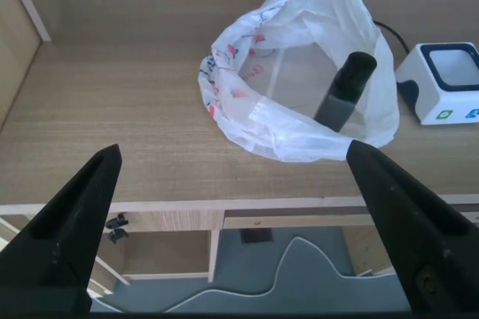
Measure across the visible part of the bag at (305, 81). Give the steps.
Physical size ≈ 26.2 cm
Edge pixels: (199, 81), (395, 81)
Size in the image = 395 − 199 = 196 px
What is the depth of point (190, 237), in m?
0.93
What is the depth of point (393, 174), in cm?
10.4
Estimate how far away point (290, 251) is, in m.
1.05
